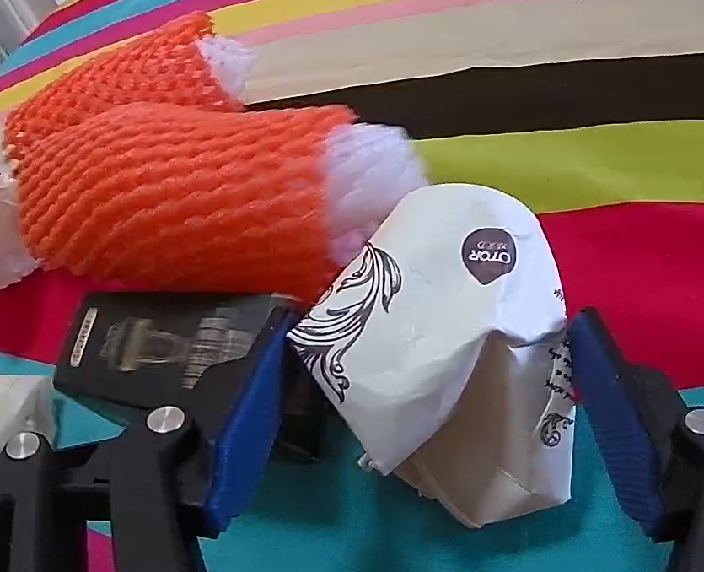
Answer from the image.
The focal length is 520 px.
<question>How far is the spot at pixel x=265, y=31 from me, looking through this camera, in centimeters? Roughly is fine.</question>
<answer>30 centimeters.</answer>
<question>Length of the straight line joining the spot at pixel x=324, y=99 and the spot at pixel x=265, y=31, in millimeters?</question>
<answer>101 millimeters.</answer>
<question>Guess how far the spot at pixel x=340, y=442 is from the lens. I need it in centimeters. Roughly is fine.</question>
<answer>15 centimeters.</answer>
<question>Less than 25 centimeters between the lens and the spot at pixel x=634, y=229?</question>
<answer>Yes.</answer>
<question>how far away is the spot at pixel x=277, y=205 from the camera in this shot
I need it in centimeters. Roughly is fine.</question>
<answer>13 centimeters.</answer>
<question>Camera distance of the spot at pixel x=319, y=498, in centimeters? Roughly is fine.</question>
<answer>15 centimeters.</answer>
